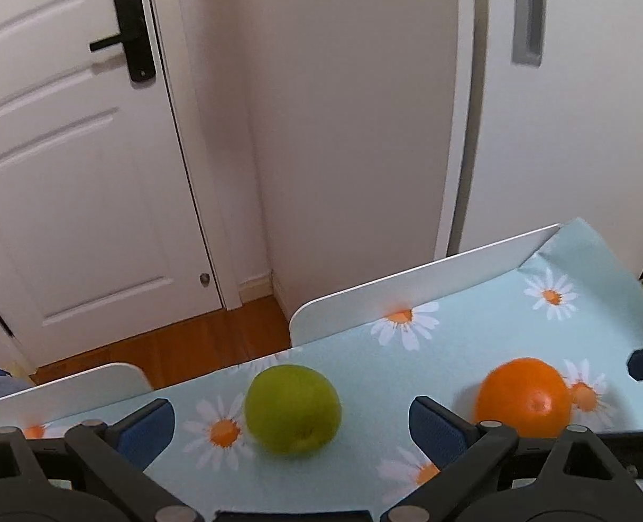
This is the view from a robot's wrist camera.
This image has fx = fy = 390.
Q1. Estimate the distance from the camera to the point at <314, 233>. Reply in plain English.
A1. About 78.7 centimetres.

Q2. Where in the image do you see the orange, and how far from the camera (in cm)? It may not be in the frame, in which case answer 'None'.
A2. <523, 397>, 18.4 centimetres

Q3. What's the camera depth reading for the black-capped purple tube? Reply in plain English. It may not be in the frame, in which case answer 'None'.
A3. None

Q4. Which is nearer in depth, the point at <121, 376> or the green apple? Reply in plain English. It may not be in the frame, in which case answer 'None'.
A4. The green apple is in front.

